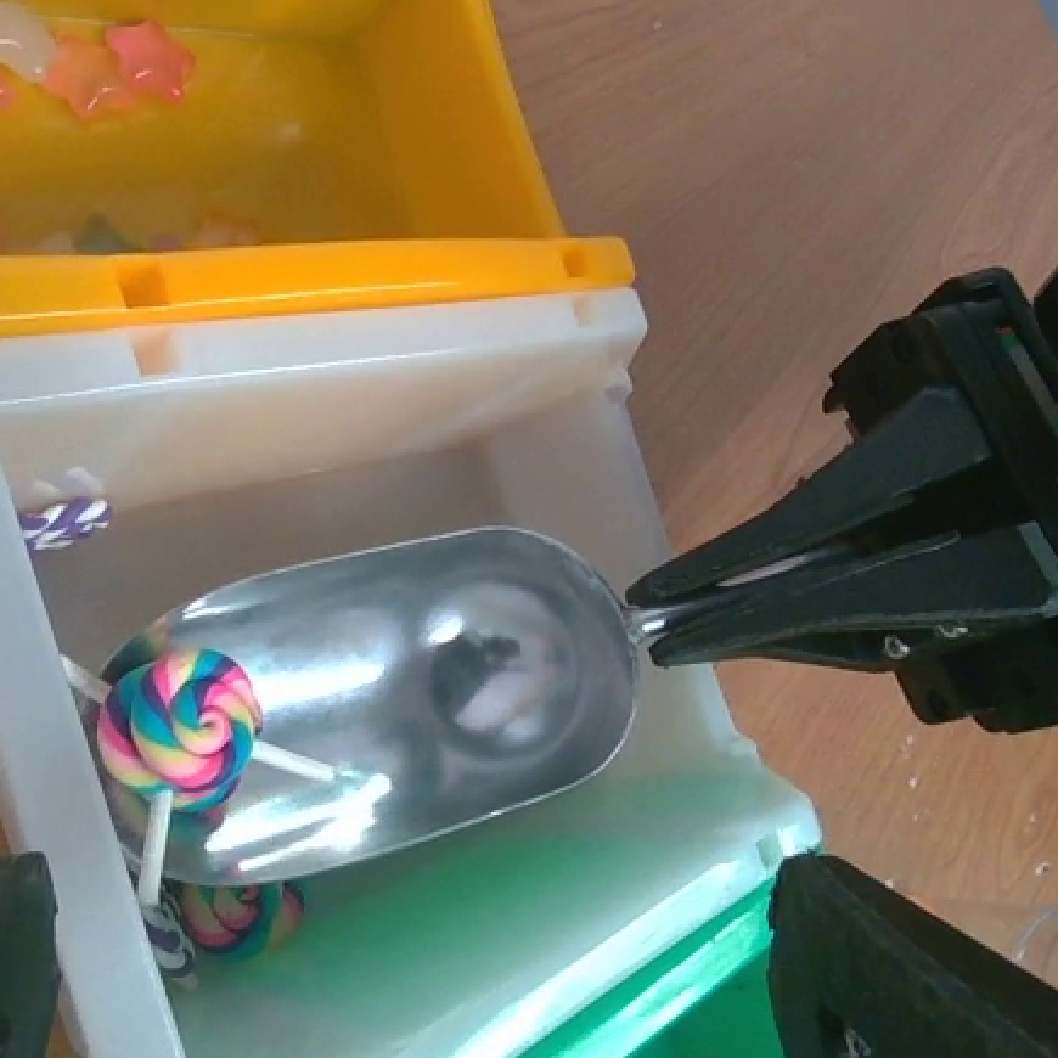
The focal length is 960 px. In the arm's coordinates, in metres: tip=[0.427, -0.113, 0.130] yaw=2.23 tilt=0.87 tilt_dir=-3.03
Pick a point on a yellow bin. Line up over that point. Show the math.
Yellow bin: pixel (346, 130)
Where the gripper would land: (169, 889)
Offset right in the image ≈ 0.046 m
Offset up in the image ≈ 0.198 m
Image right, in the arm's axes = (cos(yaw), sin(yaw)) = (cos(2.23), sin(2.23)) = (-0.612, 0.790)
Image up, in the arm's axes = (-sin(yaw), cos(yaw)) = (-0.790, -0.612)
Move = offset right × image right + offset up × image up = 0.046 × (-0.612, 0.790) + 0.198 × (-0.790, -0.612) = (-0.185, -0.085) m
Target = tip + move = (0.427, -0.113) + (-0.185, -0.085) = (0.242, -0.198) m
Length of the move = √((-0.185)² + (-0.085)²) = 0.204 m
Lined up before the move (within 0.02 m)? 0.204 ≥ 0.02, so no
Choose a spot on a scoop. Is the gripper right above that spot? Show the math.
Scoop: pixel (458, 667)
Where the gripper would land: (169, 889)
Offset right in the image ≈ 0.054 m
Offset up in the image ≈ 0.042 m
Image right, in the arm's axes = (cos(yaw), sin(yaw)) = (cos(2.23), sin(2.23)) = (-0.612, 0.790)
Image up, in the arm's axes = (-sin(yaw), cos(yaw)) = (-0.790, -0.612)
Move = offset right × image right + offset up × image up = 0.054 × (-0.612, 0.790) + 0.042 × (-0.790, -0.612) = (-0.066, 0.017) m
Target = tip + move = (0.427, -0.113) + (-0.066, 0.017) = (0.361, -0.096) m
Length of the move = √((-0.066)² + 0.017²) = 0.068 m
Lined up (within 0.02 m)? 0.068 ≥ 0.02, so no
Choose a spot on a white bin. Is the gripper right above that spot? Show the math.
White bin: pixel (254, 446)
Where the gripper would land: (169, 889)
Offset right in the image ≈ 0.012 m
Offset up in the image ≈ 0.083 m
Image right, in the arm's axes = (cos(yaw), sin(yaw)) = (cos(2.23), sin(2.23)) = (-0.612, 0.790)
Image up, in the arm's axes = (-sin(yaw), cos(yaw)) = (-0.790, -0.612)
Move = offset right × image right + offset up × image up = 0.012 × (-0.612, 0.790) + 0.083 × (-0.790, -0.612) = (-0.073, -0.041) m
Target = tip + move = (0.427, -0.113) + (-0.073, -0.041) = (0.354, -0.154) m
Length of the move = √((-0.073)² + (-0.041)²) = 0.084 m
Lined up (within 0.02 m)? 0.084 ≥ 0.02, so no
